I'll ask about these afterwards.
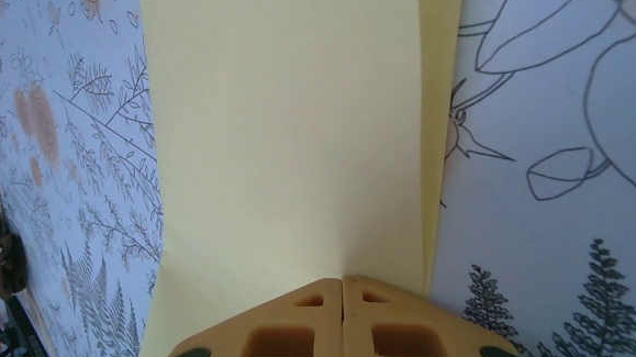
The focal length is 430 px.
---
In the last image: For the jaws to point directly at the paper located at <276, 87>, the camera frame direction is up.
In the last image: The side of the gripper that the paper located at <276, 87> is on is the left.
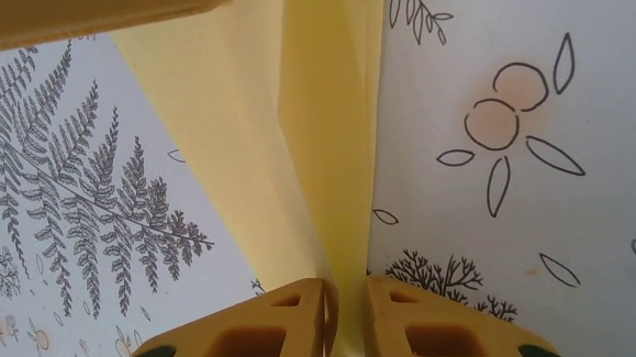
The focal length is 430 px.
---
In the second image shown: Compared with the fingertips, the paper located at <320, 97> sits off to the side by 0.5 cm to the left.
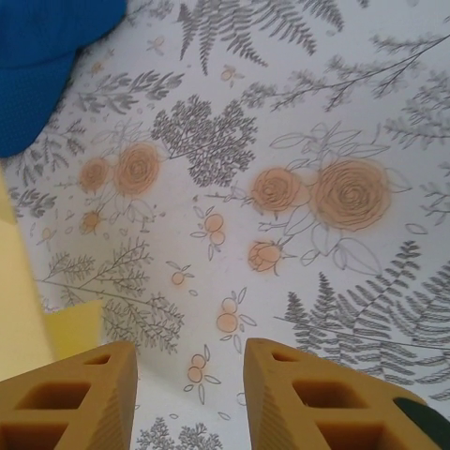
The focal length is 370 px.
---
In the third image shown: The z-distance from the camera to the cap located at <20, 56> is 31.0 cm.
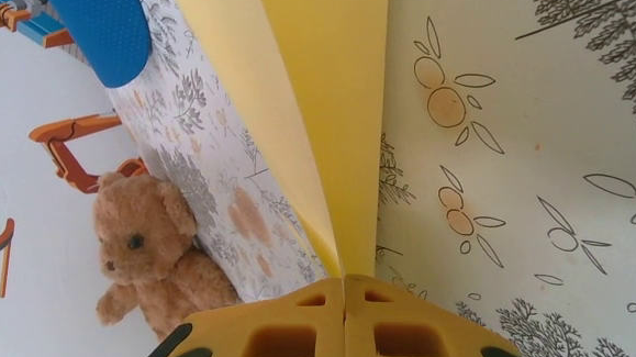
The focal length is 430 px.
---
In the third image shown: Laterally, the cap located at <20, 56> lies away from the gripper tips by 14.3 cm to the left.
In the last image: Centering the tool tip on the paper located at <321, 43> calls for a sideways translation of 0.6 cm to the left.
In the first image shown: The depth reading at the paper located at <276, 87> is 9.2 cm.
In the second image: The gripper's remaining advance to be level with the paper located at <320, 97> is 1.8 cm.
